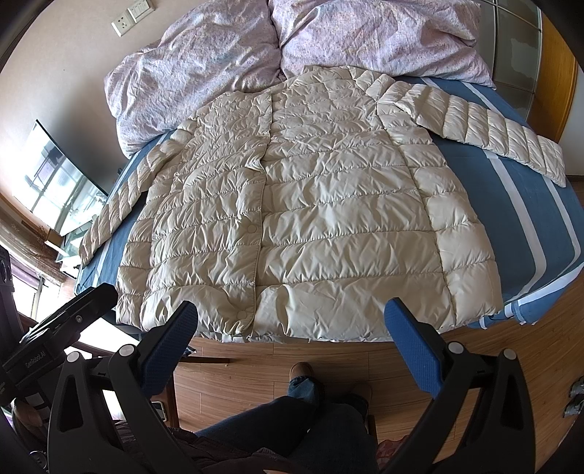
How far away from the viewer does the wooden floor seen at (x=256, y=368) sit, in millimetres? 896 millimetres
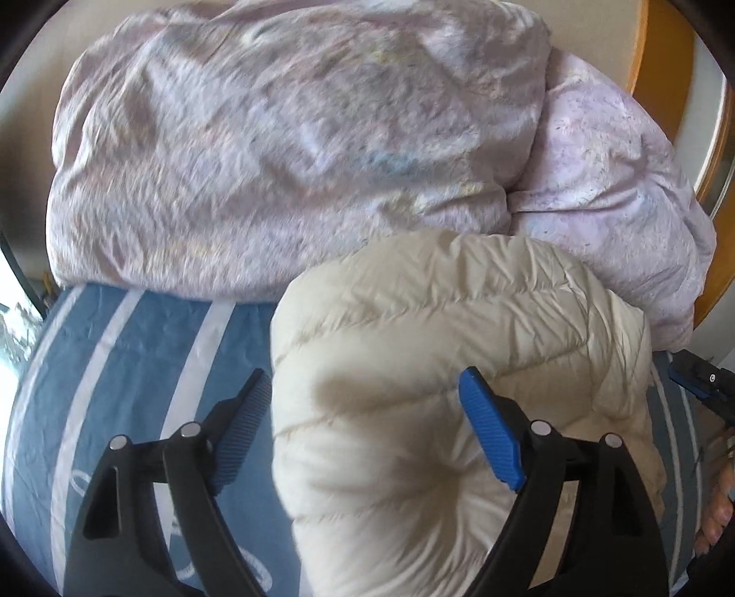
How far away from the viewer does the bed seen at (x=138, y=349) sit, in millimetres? 217 millimetres
